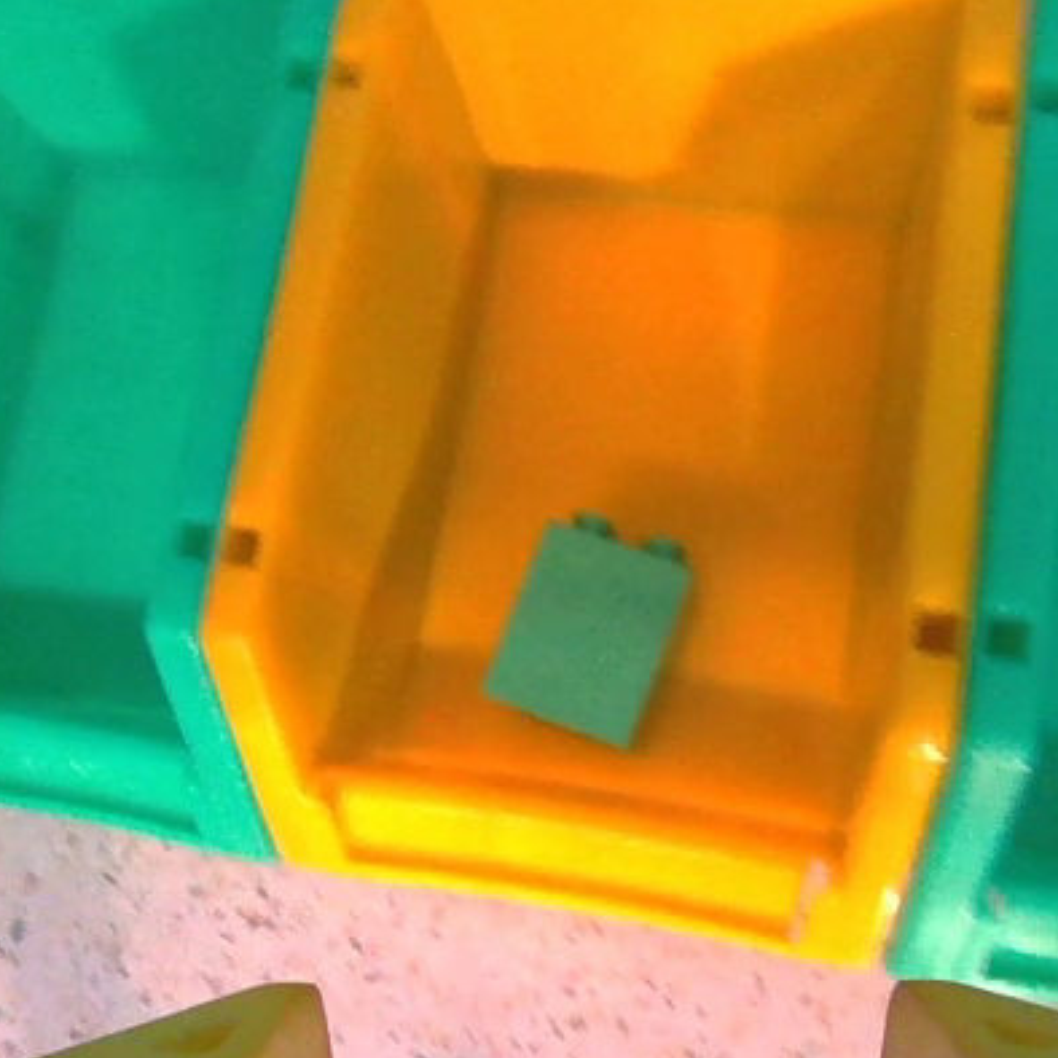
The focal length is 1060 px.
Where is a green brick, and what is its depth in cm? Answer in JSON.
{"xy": [592, 632], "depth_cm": 21.0}
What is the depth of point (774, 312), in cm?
24.8
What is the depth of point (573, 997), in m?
0.234
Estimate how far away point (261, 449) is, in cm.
17.9
